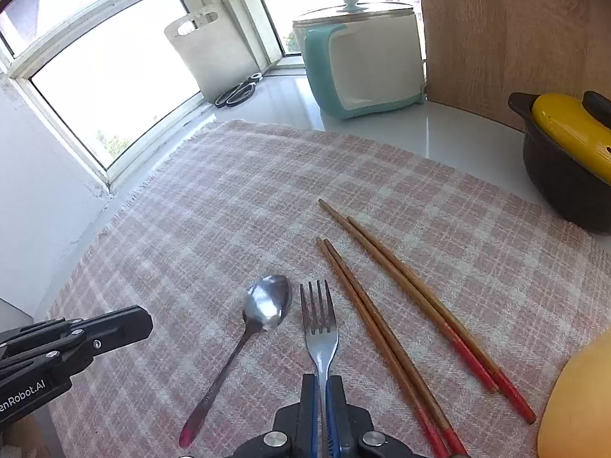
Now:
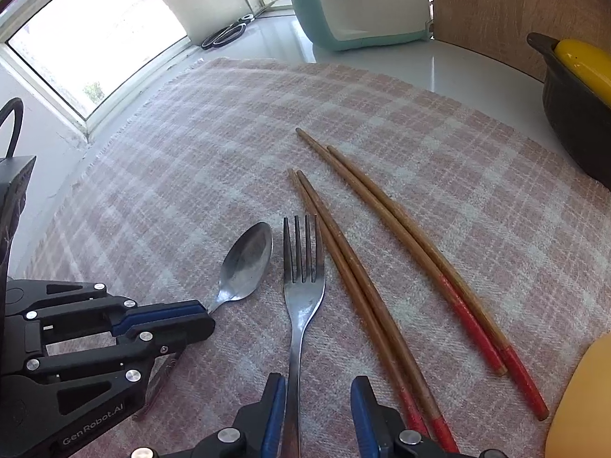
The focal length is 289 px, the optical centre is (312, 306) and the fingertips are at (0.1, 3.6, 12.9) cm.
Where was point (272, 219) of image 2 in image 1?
[306, 281]
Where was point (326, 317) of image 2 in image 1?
[356, 359]
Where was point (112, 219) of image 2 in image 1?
[149, 273]
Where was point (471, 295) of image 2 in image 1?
[467, 334]
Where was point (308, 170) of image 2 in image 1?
[333, 238]
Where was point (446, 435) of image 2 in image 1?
[455, 442]
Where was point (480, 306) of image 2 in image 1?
[474, 341]
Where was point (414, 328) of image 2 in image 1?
[425, 362]
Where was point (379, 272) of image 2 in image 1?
[396, 322]
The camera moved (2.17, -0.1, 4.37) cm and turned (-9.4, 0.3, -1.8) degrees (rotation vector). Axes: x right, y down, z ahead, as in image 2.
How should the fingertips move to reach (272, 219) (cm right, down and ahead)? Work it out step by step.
In image 1: (306, 281)
Lens distortion: small
Corrected for the turn = (306, 281) rotated by (9.4, -0.3, 1.8) degrees = (306, 232)
Disparity in x = 306 - 272 = 34 px
Pixels from centre = 306 - 312 = -6 px
Depth = (focal length × move right - pixels from centre × move ahead) / disparity = (289 × 2.17 - (-6) × 4.37) / 34 = (627.13 - (-26.22)) / 34 = 653.35 / 34 = 19.2 cm
Right of the camera ≈ -2.8 cm
Down from the camera ≈ -6.0 cm
Offset = (right, down, depth) - fingertips = (-2.8, -6.0, 19.2) - (0.1, 3.6, 12.9) = (-2.9, -9.6, 6.3) cm
Between the fingers? no
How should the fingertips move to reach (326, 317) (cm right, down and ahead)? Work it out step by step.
In image 1: (356, 359)
Lens distortion: small
Corrected for the turn = (356, 359) rotated by (9.4, -0.3, 1.8) degrees = (353, 312)
Disparity in x = 353 - 326 = 27 px
Pixels from centre = 353 - 312 = 41 px
Depth = (focal length × move right - pixels from centre × move ahead) / disparity = (289 × 2.17 - 41 × 4.37) / 27 = (627.13 - 179.17) / 27 = 447.96 / 27 = 16.6 cm
Right of the camera = (x - centre x) × depth / focal length = (326 - 312) × 16.6 / 289 = 0.8 cm
Down from the camera = (y - centre y) × depth / focal length = (317 - 306) × 16.6 / 289 = 0.6 cm
Offset = (right, down, depth) - fingertips = (0.8, 0.6, 16.6) - (0.1, 3.6, 12.9) = (0.7, -3.0, 3.7) cm
Between the fingers? no
